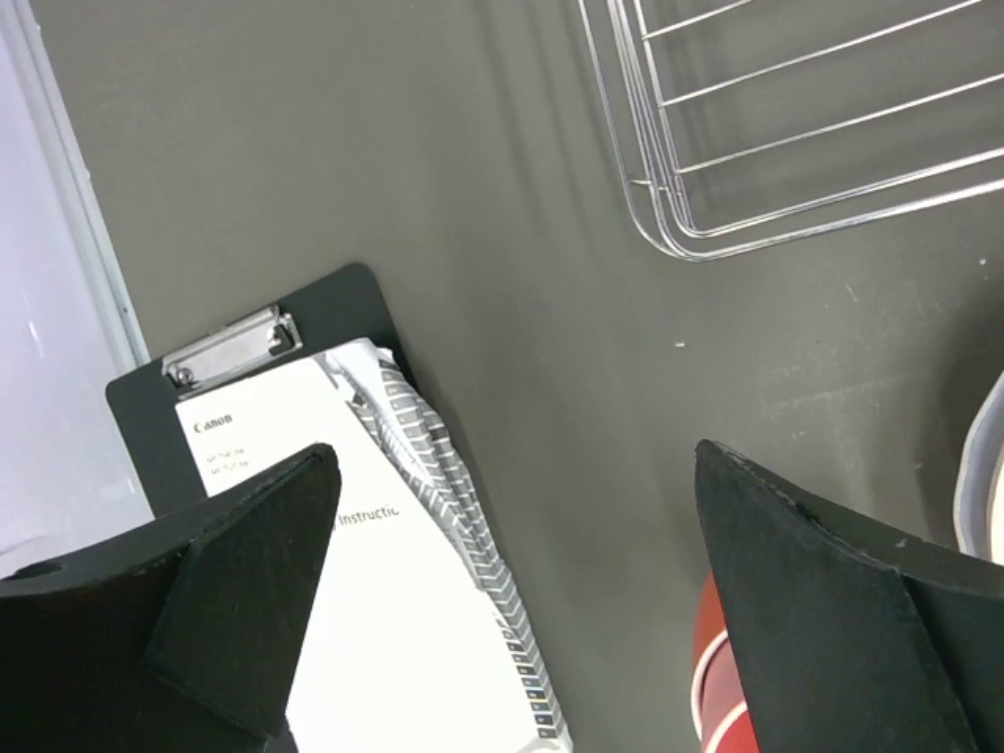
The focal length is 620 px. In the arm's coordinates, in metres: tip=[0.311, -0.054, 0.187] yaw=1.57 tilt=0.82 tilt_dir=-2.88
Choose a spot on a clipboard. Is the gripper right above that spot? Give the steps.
Clipboard: pixel (339, 309)
Spot straight below the gripper: (609, 387)
Error right in the image: about -0.152 m
Error up in the image: about 0.041 m
Image right, in the arm's axes = (cos(yaw), sin(yaw)) = (cos(1.57), sin(1.57)) = (0.001, 1.000)
Image up, in the arm's axes = (-sin(yaw), cos(yaw)) = (-1.000, 0.001)
Move = error right * image right + error up * image up = -0.152 * (0.001, 1.000) + 0.041 * (-1.000, 0.001) = (-0.041, -0.152) m
Goal = tip + move = (0.311, -0.054) + (-0.041, -0.152) = (0.270, -0.206) m
Distance to move = sqrt((-0.041)^2 + (-0.152)^2) = 0.157 m
Lined up (within 0.02 m)? 0.157 >= 0.02, so no
